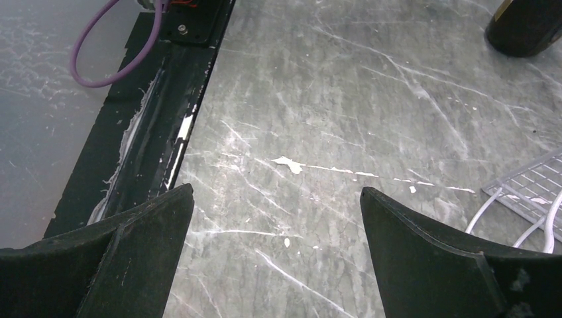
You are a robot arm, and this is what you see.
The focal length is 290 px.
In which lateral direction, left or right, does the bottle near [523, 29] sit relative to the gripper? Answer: right
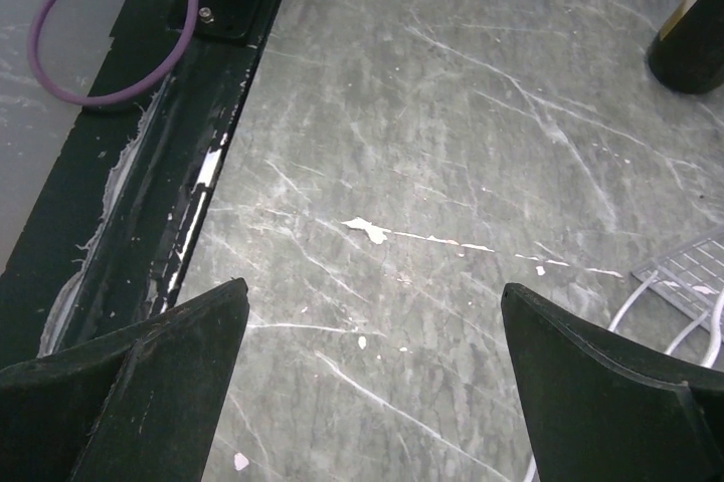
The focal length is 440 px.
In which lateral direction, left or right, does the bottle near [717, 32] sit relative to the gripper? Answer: right
